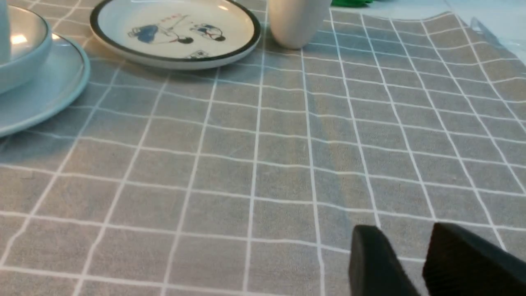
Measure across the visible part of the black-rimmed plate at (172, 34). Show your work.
Real size ≈ 17.6 cm
Opposite edges: (95, 34), (260, 34)
Apparent size = 260 - 95 = 165 px
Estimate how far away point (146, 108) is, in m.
0.342
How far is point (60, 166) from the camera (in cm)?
27.9
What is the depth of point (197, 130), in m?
0.331
